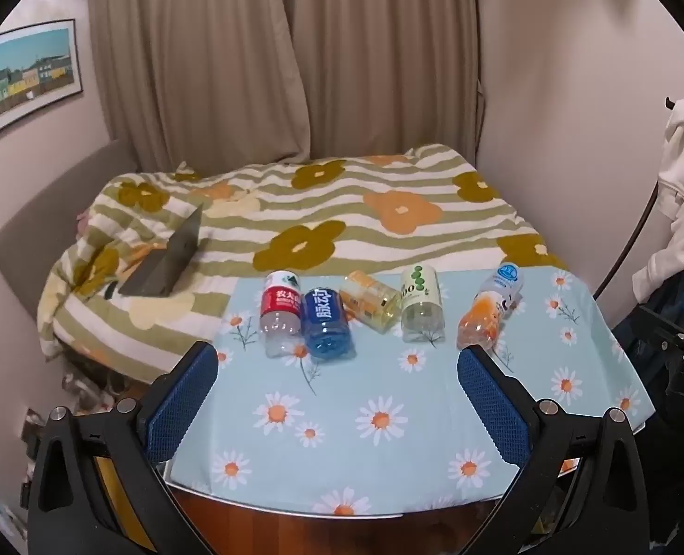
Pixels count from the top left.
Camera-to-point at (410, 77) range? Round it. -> The point at (410, 77) sits about 50 in away.
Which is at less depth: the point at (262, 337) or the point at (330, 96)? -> Pretty sure it's the point at (262, 337).
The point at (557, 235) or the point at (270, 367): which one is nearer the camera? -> I'd say the point at (270, 367).
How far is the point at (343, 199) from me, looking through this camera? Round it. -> About 41 in from the camera.
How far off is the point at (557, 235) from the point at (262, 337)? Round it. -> I'd say 43 in.
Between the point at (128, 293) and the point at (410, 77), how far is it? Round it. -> Roughly 66 in.
